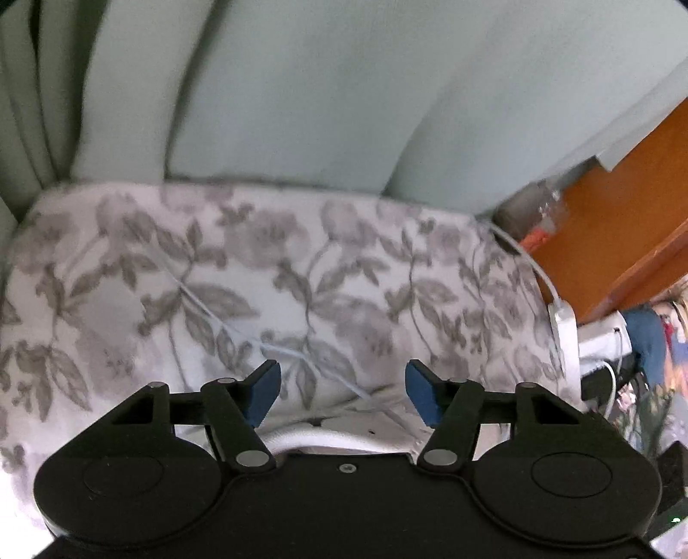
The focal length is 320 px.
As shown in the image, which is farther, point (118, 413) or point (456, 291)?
point (456, 291)

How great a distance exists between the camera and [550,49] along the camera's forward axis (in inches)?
6.60

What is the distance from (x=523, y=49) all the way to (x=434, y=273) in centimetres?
27.9

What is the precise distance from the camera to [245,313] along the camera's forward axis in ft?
0.88

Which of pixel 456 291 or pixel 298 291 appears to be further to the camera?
pixel 456 291

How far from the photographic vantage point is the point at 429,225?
41.6 cm

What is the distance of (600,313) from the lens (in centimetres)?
41.4

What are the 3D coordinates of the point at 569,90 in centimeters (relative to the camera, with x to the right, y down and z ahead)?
(20.1, -17.9, 19.9)

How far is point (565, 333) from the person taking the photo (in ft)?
1.26

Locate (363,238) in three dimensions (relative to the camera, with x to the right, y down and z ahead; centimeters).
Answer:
(1.7, -5.5, 36.2)

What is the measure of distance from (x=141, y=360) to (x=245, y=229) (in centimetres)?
15.8

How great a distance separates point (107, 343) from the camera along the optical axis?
201 mm

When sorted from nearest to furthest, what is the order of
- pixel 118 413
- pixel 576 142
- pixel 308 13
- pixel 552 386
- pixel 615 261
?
pixel 118 413 < pixel 308 13 < pixel 576 142 < pixel 615 261 < pixel 552 386

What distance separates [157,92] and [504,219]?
452 mm

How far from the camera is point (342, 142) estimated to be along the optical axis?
0.821 feet

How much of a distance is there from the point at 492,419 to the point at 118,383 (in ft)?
0.82

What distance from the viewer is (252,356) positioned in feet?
0.84

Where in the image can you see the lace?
(224, 326)
